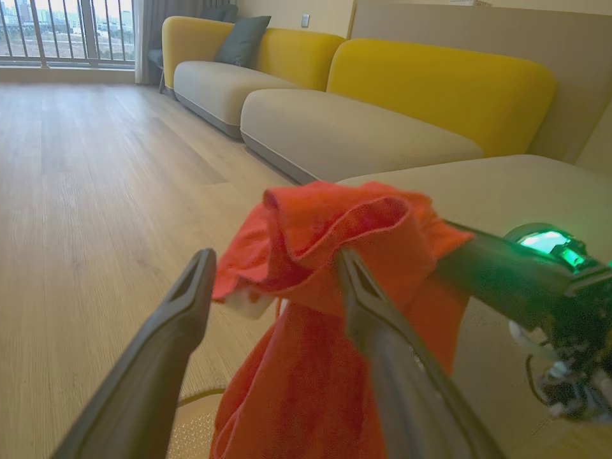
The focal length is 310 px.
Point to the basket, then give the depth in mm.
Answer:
(194, 433), 460 mm

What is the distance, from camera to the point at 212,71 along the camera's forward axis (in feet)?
6.93

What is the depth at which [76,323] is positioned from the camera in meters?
0.68

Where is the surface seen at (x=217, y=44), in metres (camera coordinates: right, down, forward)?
(-0.789, -1.653, 2.648)

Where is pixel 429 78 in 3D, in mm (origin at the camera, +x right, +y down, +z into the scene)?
(611, -756, 1556)

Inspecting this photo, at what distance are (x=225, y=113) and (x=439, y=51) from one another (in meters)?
1.24

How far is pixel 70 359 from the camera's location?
1.990 feet

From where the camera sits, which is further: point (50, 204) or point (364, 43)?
point (364, 43)

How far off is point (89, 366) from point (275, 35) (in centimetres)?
254.1

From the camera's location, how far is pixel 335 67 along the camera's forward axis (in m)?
2.01

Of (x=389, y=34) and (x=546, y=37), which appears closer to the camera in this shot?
(x=546, y=37)

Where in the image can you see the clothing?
(319, 224)

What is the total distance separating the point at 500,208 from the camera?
2.136 feet

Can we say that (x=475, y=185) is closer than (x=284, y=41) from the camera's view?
Yes

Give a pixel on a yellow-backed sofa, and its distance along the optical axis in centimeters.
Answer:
(363, 120), 128.6 centimeters

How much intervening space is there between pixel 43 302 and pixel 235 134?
1.48 metres

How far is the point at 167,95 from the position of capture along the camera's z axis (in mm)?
2839

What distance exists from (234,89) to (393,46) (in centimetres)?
94.3

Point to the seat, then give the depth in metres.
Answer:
(549, 190), 0.800 metres

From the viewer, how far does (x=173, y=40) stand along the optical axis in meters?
2.49

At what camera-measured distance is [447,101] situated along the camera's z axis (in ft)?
4.94
